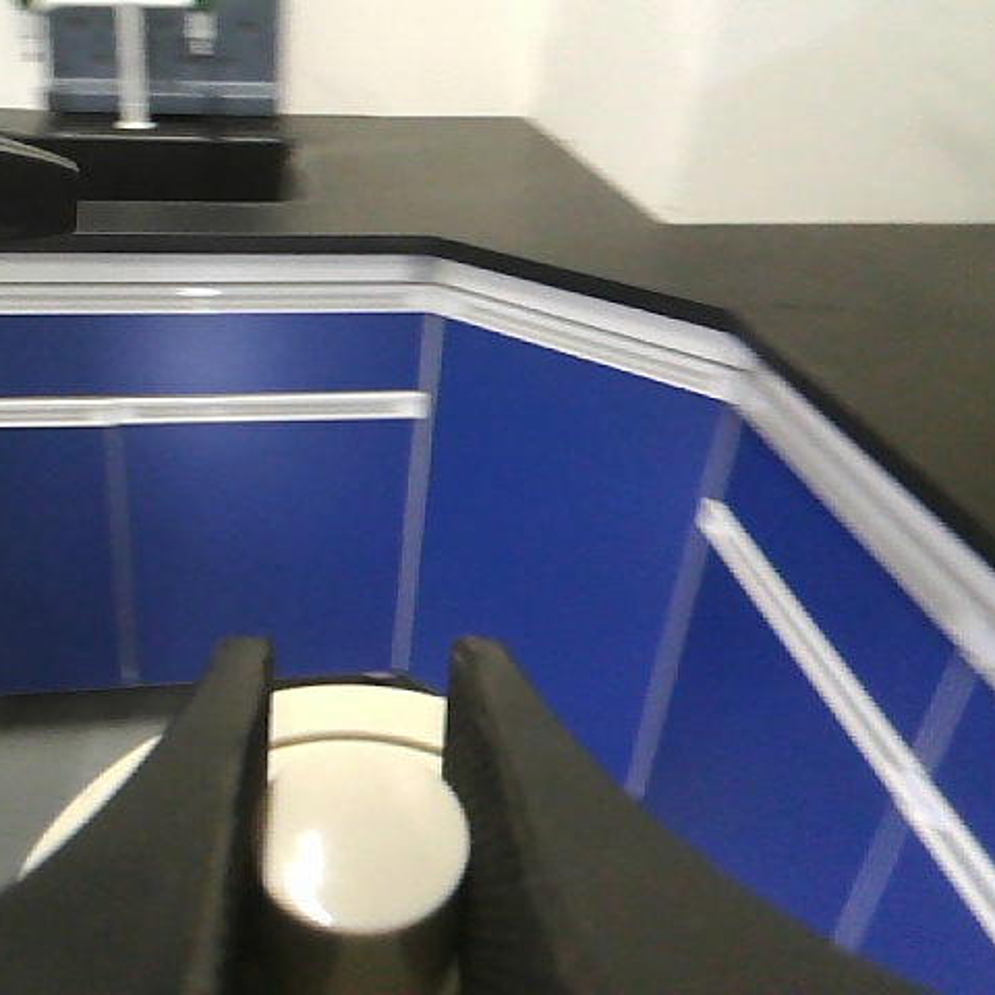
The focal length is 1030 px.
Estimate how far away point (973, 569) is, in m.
0.685
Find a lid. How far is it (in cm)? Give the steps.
Location: (355, 840)
Endpoints: (264, 838), (467, 838)
Size in pixels = 467 - 264 = 203 px
Actual size ≈ 1.8 cm
Distance = focal length * actual size / size in pixels = 1030 * 1.8 / 203 = 9.1 cm
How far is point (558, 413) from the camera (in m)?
1.194
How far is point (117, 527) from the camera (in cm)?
135.2
